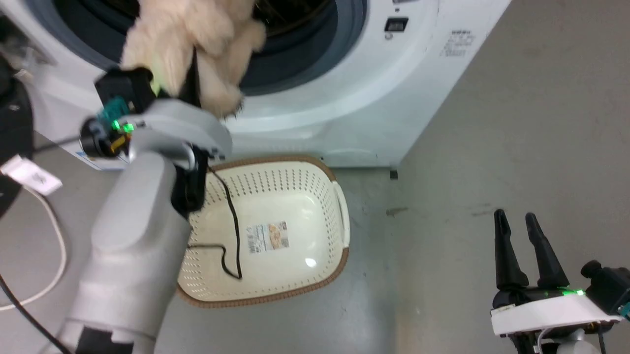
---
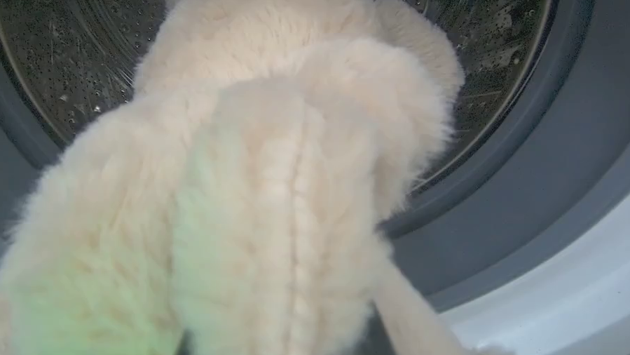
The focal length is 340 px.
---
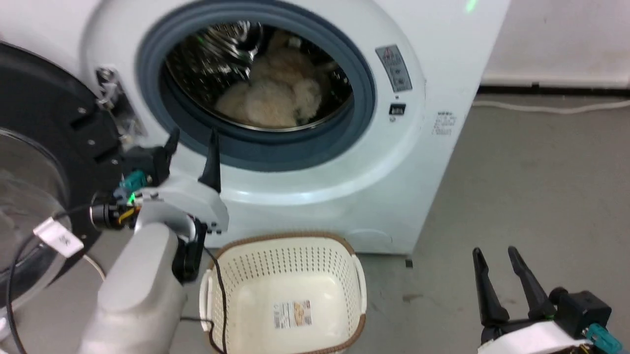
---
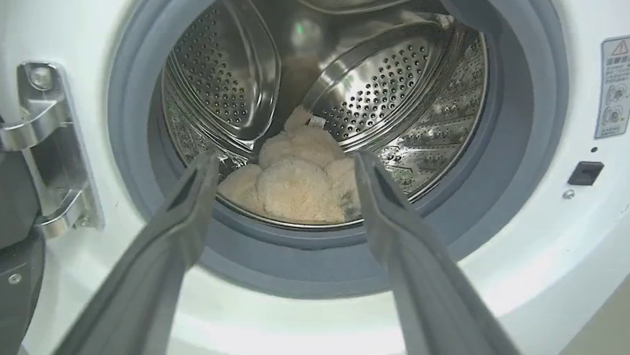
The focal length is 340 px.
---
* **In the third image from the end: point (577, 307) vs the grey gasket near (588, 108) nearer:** the grey gasket near (588, 108)
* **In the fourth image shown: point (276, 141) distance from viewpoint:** 0.54 m
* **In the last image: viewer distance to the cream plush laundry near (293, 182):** 0.46 m
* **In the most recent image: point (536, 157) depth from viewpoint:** 0.27 m
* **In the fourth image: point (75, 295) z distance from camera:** 0.31 m
